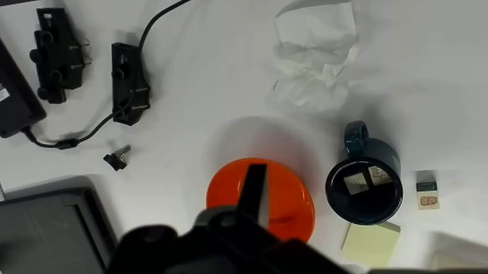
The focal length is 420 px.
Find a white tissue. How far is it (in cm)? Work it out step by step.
Pixel: (316, 29)
Edges: (280, 50), (357, 54)
Size in pixels = √((357 - 280)² + (54 - 50)²) = 77 px
Physical size ≈ 10.7 cm
Depth = focal length × physical size / size in pixels = 420 × 10.7 / 77 = 58.4 cm
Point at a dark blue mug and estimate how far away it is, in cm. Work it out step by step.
Pixel: (362, 181)
Edges: (352, 222), (382, 140)
Size in pixels = √((382 - 352)² + (222 - 140)²) = 87 px
Physical size ≈ 12.2 cm
Depth = focal length × physical size / size in pixels = 420 × 12.2 / 87 = 58.9 cm
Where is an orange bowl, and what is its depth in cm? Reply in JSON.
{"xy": [291, 204], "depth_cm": 67.0}
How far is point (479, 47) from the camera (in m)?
0.547
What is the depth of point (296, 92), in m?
0.608
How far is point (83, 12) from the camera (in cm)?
63.9
